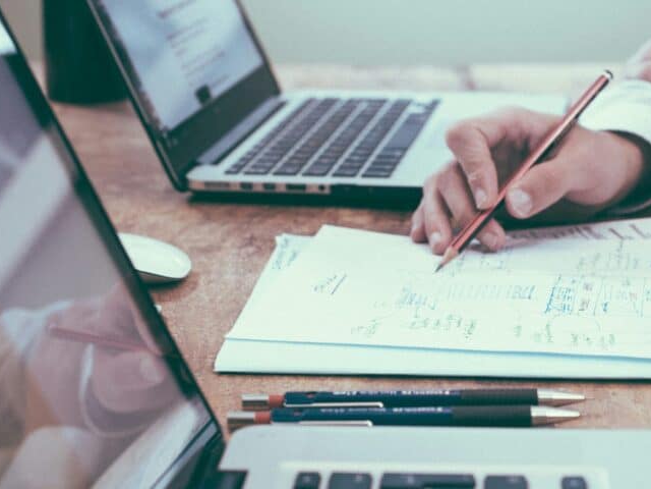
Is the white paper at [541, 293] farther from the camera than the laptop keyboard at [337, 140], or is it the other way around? Farther: the laptop keyboard
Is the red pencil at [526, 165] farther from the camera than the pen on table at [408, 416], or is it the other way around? Farther: the red pencil
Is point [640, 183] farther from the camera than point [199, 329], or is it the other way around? Farther: point [640, 183]
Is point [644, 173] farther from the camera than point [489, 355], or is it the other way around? Farther: point [644, 173]
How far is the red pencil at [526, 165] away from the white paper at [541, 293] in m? Straight line: 0.095 meters.
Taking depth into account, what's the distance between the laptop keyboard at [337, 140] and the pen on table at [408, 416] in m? Around 0.326 meters.
